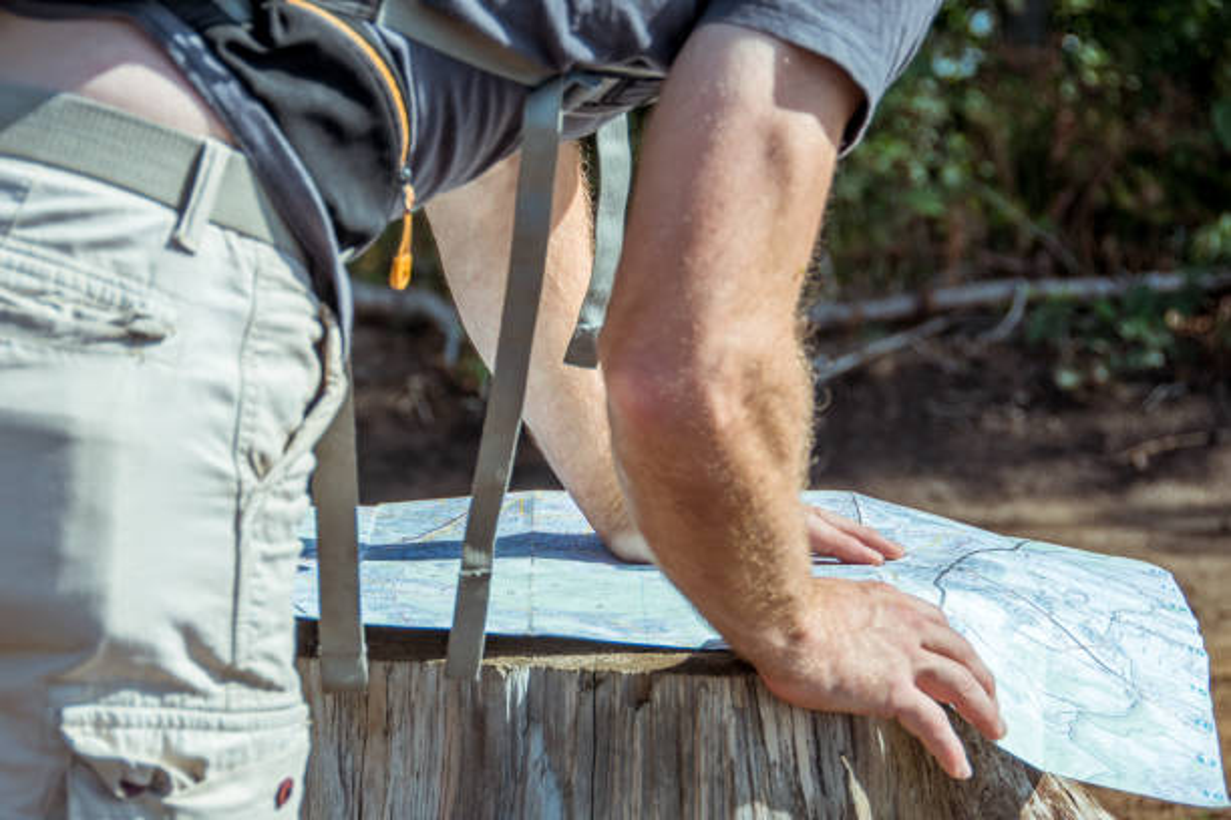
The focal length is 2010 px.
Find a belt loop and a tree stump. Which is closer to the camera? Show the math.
Belt loop: at (202, 195), depth ≈ 103.9 cm
Tree stump: at (626, 742), depth ≈ 140.2 cm
Depths: 103.9 < 140.2
Closer: belt loop
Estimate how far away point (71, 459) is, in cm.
101.5
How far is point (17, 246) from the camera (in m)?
1.012
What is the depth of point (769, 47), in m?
1.118
